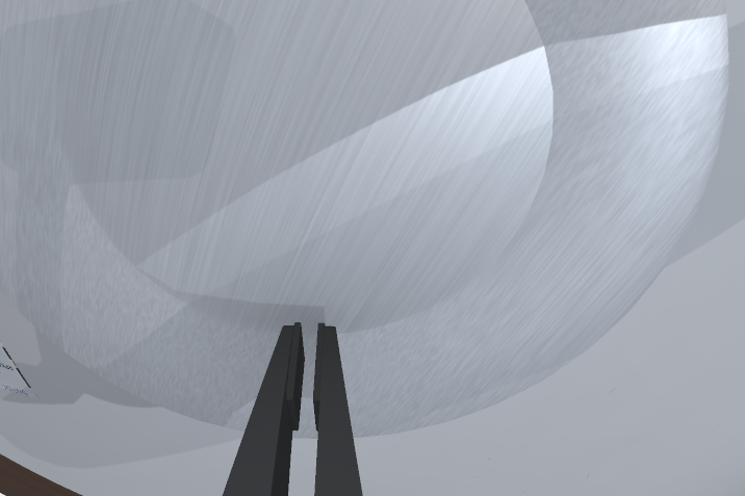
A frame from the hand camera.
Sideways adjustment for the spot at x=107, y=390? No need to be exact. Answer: For the spot at x=107, y=390: 9 centimetres left.
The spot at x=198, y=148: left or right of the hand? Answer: Looks like left.
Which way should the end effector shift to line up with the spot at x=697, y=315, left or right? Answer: Should be right.
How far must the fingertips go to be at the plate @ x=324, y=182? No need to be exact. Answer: The gap is 5 centimetres.
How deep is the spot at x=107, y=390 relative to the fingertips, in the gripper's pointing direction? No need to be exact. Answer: The spot at x=107, y=390 is 1 centimetre ahead.
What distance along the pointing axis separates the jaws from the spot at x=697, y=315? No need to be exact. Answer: 1 centimetre more.
